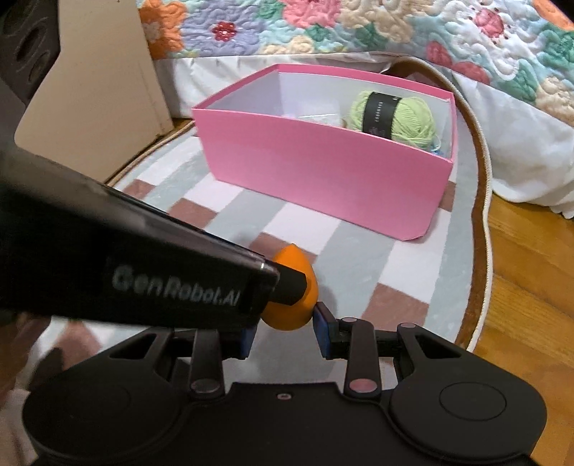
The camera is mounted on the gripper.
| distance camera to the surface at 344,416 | 49 mm |
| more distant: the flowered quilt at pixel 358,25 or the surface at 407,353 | the flowered quilt at pixel 358,25 |
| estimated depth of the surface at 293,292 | 119 mm |
